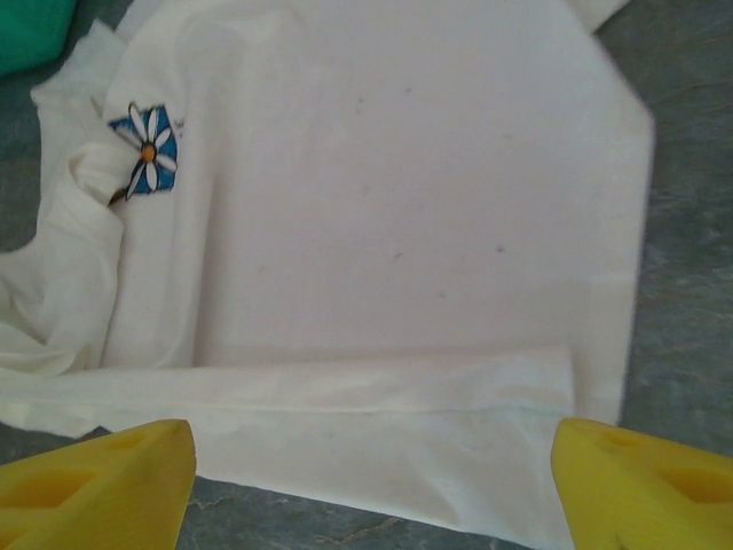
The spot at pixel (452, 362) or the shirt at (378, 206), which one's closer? spot at pixel (452, 362)
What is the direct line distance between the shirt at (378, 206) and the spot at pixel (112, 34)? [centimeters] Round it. 38
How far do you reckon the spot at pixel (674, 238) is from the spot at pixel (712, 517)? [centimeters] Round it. 20
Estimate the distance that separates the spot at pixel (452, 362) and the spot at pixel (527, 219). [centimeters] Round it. 9
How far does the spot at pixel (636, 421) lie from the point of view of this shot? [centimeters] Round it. 21
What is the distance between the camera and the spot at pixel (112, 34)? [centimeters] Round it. 46
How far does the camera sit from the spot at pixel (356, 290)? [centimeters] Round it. 28
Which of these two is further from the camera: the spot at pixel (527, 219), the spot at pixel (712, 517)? spot at pixel (527, 219)
